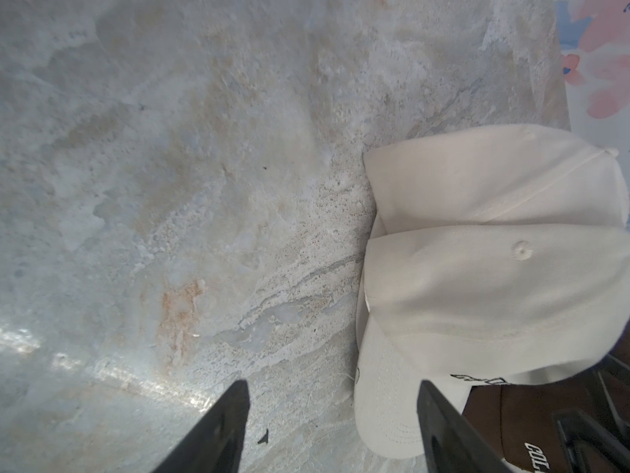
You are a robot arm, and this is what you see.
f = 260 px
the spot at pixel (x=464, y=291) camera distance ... 14.0 cm
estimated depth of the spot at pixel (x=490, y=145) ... 14.2 cm
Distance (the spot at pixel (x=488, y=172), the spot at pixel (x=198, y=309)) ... 17.7 cm
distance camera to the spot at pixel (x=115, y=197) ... 12.5 cm
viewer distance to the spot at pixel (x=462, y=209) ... 14.4 cm
